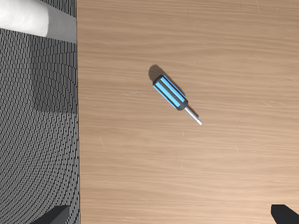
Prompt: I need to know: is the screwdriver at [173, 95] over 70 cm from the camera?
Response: No.

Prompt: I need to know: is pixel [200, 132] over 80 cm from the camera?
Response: No.

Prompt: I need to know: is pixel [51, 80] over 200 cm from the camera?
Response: No.

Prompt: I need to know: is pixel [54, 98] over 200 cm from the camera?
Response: No.

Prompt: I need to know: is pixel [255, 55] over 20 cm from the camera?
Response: Yes.

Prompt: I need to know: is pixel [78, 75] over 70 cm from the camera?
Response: No.

